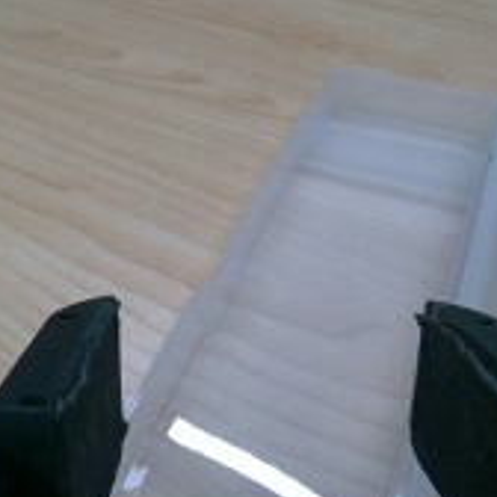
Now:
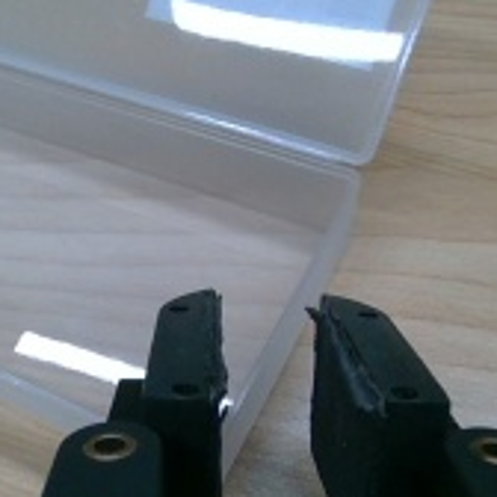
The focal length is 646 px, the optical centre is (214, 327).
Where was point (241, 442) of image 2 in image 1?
out of view
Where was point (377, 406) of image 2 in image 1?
on the gripper
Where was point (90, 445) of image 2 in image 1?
on the gripper
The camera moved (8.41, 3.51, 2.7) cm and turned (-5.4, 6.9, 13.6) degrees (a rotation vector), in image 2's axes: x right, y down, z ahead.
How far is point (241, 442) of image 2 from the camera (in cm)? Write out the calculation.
Same point in image 1: out of view, so can't triangulate
Depth ≈ 12.2 cm
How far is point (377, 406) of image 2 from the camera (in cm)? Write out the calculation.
Same point in image 1: it moves with the camera, so can't triangulate
Depth ≈ 7.4 cm
